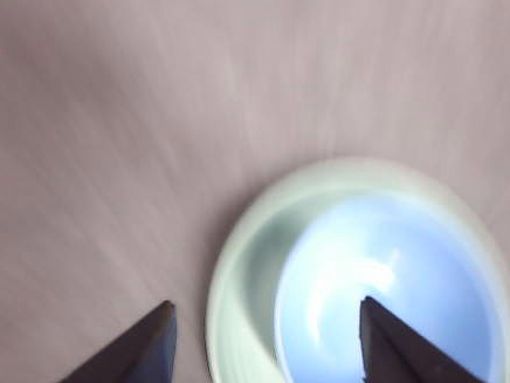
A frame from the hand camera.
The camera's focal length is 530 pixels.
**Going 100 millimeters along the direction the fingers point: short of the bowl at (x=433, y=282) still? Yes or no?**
Yes

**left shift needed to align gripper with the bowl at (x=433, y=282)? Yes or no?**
No

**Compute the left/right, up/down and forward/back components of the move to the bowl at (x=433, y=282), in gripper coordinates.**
109 millimeters right; 115 millimeters down; 208 millimeters forward

